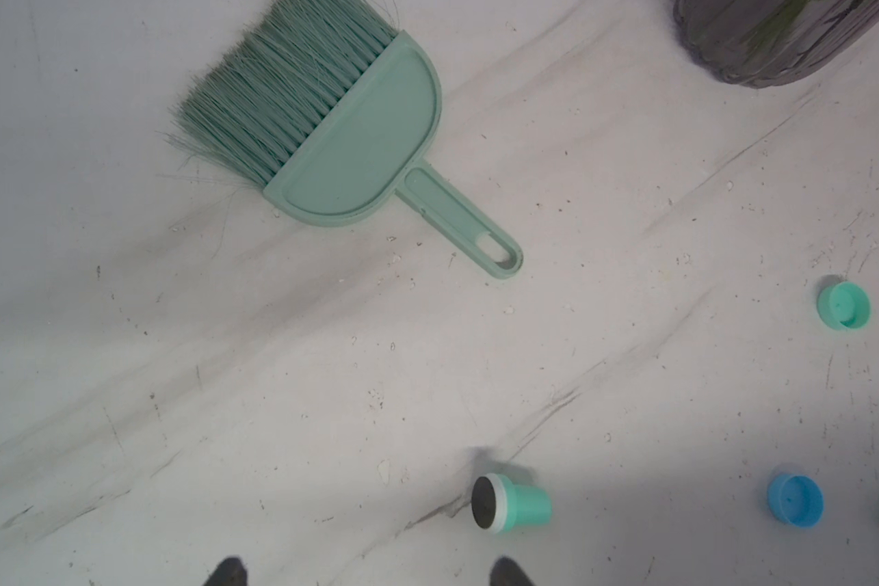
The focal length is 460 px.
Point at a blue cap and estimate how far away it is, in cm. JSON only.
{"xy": [793, 491], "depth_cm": 25.7}
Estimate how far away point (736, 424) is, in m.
0.262
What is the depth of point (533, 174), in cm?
27.0
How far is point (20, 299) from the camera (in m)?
0.236
